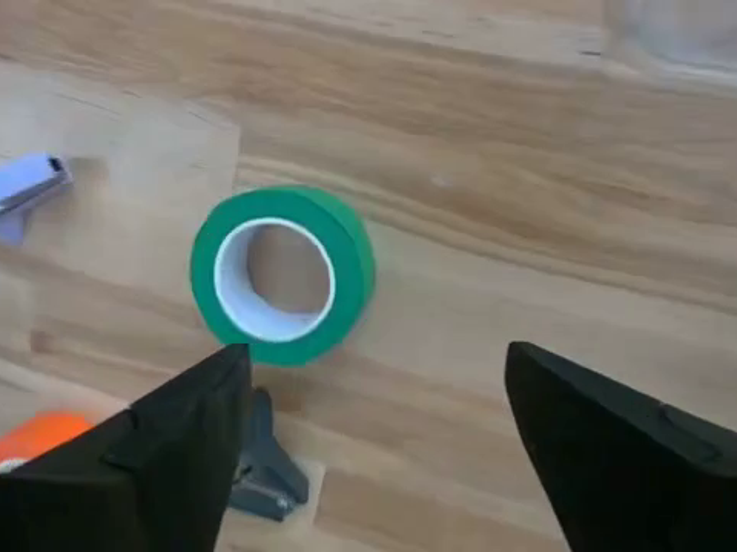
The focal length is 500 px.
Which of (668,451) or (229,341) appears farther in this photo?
(229,341)

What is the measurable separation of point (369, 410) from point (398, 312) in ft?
0.141

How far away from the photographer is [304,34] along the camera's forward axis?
0.168 metres

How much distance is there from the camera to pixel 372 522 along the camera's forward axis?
21.0 cm

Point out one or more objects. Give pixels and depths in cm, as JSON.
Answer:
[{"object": "dark remover", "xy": [261, 476], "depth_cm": 19.6}, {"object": "green tape roll", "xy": [283, 278], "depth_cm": 19.0}]

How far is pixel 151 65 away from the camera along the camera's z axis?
0.178 m

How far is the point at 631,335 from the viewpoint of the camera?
17.6cm

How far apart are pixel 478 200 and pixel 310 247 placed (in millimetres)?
62

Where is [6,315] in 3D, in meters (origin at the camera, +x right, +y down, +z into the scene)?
(-0.166, 0.018, 0.215)

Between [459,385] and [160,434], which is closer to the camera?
[160,434]

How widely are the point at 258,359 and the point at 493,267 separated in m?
0.089

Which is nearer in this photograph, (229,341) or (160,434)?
(160,434)

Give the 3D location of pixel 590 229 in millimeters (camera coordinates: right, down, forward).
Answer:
(73, -16, 169)

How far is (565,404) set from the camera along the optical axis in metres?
0.085

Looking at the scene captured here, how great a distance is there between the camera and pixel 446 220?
0.176 metres

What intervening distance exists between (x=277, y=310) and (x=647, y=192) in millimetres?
135

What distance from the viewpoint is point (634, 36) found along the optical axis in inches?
6.06

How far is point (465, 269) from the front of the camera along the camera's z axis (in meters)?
0.179
